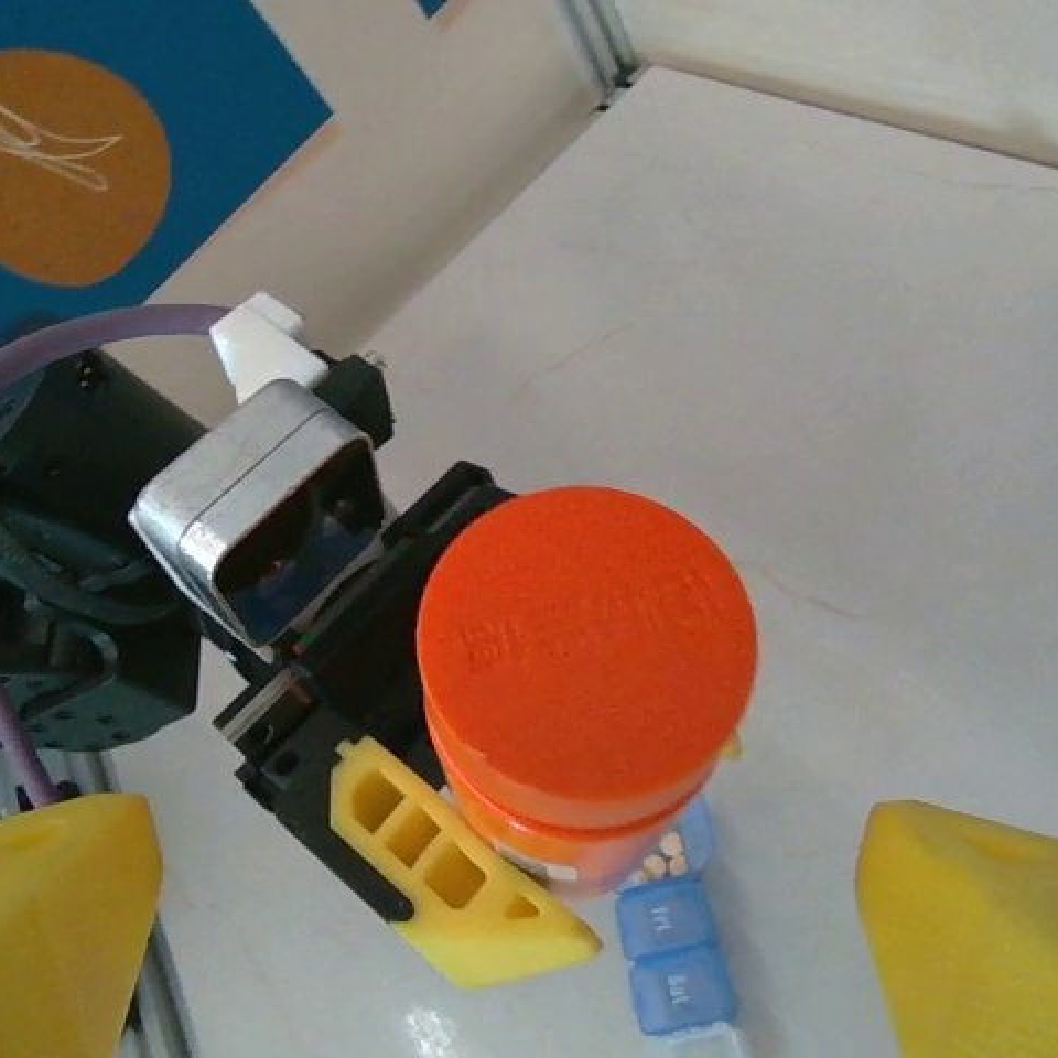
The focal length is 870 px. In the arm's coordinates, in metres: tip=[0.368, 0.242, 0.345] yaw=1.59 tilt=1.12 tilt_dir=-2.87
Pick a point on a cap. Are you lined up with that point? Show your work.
Cap: at (583, 620)
Spot straight below the gripper: (886, 1030)
Offset right in the image ≈ 0.004 m
Offset up in the image ≈ 0.033 m
Image right, in the arm's axes = (cos(yaw), sin(yaw)) = (cos(1.59), sin(1.59)) = (-0.019, 1.000)
Image up, in the arm's axes = (-sin(yaw), cos(yaw)) = (-1.000, -0.019)
Move = offset right * image right + offset up * image up = 0.004 * (-0.019, 1.000) + 0.033 * (-1.000, -0.019) = (-0.033, 0.003) m
New position = tip + move = (0.368, 0.242) + (-0.033, 0.003) = (0.335, 0.245) m
Distance to move = sqrt((-0.033)^2 + 0.003^2) = 0.033 m
Lined up (within 0.02 m)? 0.033 >= 0.02, so no
